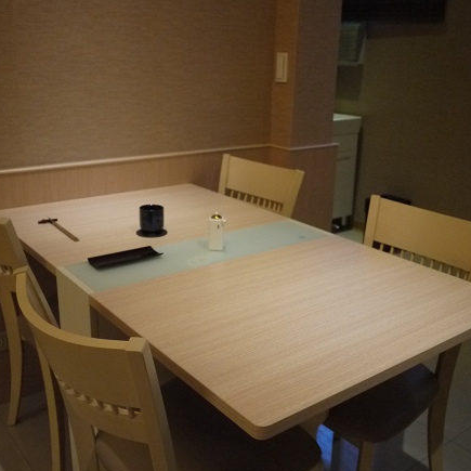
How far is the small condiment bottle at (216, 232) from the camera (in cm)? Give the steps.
Endpoints: (217, 212), (216, 251)
Real size ≈ 10.7 cm
Size in the image = √((217 − 216)² + (251 − 212)²) = 39 px
Focal length ≈ 560 px
Distance from the camera = focal length × real size ÷ size in the image = 560 × 10.7 ÷ 39 = 153.6 cm
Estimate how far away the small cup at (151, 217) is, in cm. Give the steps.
Endpoints: (151, 204), (151, 235)
Real size ≈ 9.2 cm
Size in the image = 235 − 204 = 31 px
Distance from the camera = focal length × real size ÷ size in the image = 560 × 9.2 ÷ 31 = 166.2 cm
